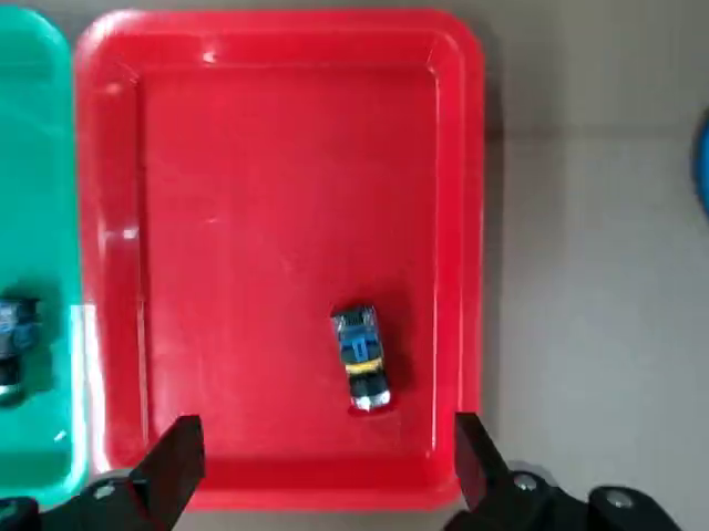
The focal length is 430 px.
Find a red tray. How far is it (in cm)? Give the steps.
Location: (294, 254)
Endpoints: (85, 262), (481, 259)
Apparent size = sqrt((481 - 85)^2 + (262 - 259)^2) = 396 px
Real size ≈ 26.0 cm
Distance = focal length * real size / apparent size = 430 * 26.0 / 396 = 28.2 cm
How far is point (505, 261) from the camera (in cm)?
31.1
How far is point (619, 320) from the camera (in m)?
0.313
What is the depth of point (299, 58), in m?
0.292
